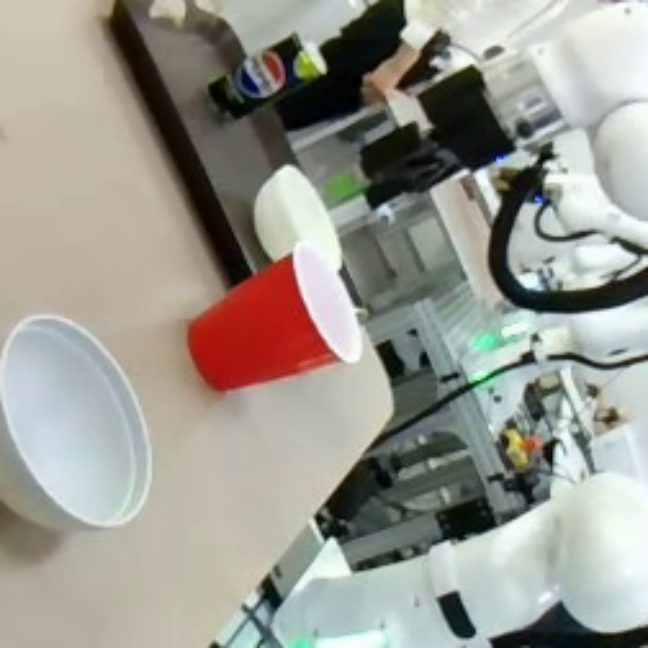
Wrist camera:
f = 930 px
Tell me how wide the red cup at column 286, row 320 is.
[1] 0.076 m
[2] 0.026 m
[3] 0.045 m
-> 1
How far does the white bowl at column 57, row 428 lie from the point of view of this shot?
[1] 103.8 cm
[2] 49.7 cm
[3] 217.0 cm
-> 2
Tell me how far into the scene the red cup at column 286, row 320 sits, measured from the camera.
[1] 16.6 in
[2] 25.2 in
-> 2
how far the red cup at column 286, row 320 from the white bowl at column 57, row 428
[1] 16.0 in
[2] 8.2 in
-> 2
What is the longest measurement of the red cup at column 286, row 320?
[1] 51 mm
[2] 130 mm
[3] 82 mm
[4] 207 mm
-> 2
